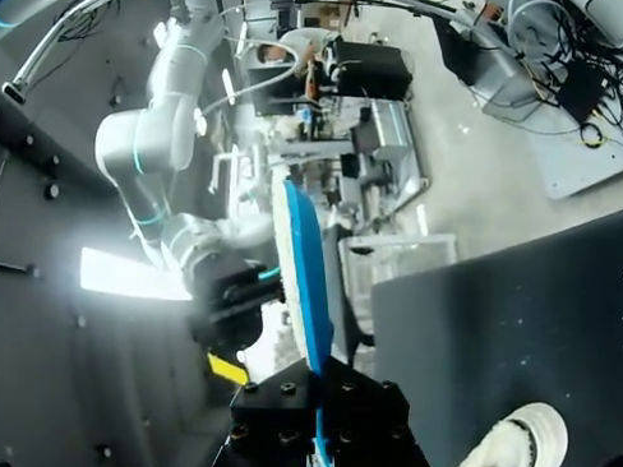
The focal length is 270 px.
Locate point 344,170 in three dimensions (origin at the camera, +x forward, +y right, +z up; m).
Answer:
(2.460, 0.299, 0.593)

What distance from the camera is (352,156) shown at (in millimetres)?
2439

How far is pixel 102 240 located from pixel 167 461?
3104mm

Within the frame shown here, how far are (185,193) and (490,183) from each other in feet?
15.129

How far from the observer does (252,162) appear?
1857 mm

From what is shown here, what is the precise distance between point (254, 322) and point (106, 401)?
302.7cm

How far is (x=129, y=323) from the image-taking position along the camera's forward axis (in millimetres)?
2600

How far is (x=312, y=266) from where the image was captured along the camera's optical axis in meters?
0.092

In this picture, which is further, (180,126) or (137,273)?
(137,273)

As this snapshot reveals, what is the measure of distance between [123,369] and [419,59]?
4.137 meters

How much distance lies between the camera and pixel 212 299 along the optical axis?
27.6 cm

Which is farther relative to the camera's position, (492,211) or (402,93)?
(402,93)

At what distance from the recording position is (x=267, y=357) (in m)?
4.881

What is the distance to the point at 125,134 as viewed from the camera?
14.43 inches

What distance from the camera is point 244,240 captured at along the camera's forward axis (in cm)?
42.1

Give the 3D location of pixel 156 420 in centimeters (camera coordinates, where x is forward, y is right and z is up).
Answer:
(255.0, -216.3, -244.8)

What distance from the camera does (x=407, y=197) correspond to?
6.324ft

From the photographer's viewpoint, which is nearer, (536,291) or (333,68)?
(536,291)

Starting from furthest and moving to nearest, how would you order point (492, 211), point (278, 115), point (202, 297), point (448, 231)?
point (278, 115), point (448, 231), point (492, 211), point (202, 297)

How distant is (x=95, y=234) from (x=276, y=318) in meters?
3.776

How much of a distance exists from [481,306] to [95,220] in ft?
9.923

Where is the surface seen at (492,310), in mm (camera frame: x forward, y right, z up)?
(240, 200, -80)

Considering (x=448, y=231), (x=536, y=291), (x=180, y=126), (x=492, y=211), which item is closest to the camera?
(x=536, y=291)
